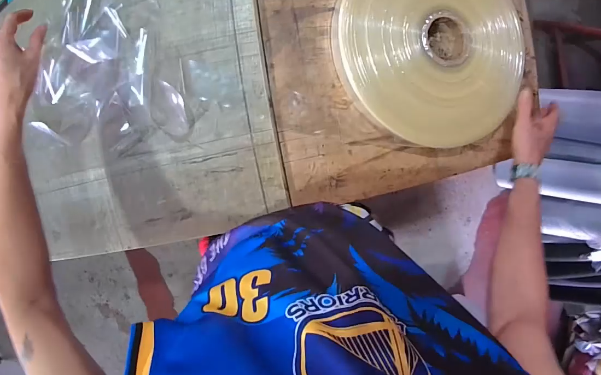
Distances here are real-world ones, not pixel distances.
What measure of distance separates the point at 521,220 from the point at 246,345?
15.64 inches

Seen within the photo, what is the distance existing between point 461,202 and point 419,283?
1398 mm

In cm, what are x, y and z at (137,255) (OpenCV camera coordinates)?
(-70.0, 30.1, 130.1)

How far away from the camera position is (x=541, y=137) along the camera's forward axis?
0.416 m

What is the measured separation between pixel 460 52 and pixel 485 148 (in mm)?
209

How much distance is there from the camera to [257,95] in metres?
0.486

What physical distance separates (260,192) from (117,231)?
258 mm

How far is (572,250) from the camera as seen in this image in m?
1.251

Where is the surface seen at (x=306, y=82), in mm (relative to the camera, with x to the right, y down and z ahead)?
(8, -166, 515)

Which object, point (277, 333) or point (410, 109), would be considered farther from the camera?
point (410, 109)

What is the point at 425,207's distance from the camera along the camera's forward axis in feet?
4.935

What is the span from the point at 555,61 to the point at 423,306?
1735 millimetres

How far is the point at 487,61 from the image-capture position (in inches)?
19.21

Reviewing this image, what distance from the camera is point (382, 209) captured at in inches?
56.98

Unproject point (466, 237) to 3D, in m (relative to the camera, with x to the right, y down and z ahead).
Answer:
(0.841, 0.273, 1.575)

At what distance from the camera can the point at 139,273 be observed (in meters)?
1.347

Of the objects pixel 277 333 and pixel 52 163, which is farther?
pixel 52 163

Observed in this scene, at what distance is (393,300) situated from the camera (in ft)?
0.976

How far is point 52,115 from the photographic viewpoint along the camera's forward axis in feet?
1.411

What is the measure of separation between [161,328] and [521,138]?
515mm
